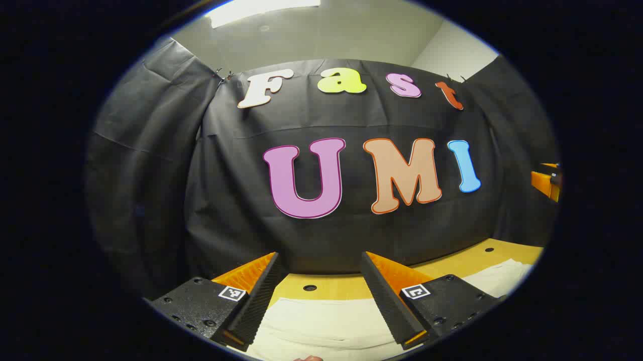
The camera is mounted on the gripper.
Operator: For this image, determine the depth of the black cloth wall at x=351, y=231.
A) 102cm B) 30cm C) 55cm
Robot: C)
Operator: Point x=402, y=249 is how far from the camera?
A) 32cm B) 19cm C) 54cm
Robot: C)
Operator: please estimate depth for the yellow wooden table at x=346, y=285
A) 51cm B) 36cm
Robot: A)
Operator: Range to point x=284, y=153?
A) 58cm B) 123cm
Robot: A)
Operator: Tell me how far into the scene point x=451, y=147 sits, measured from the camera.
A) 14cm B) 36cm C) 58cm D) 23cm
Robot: C)
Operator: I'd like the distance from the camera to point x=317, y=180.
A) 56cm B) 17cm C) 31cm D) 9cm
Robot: A)
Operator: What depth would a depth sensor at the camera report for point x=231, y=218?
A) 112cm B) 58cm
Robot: B)
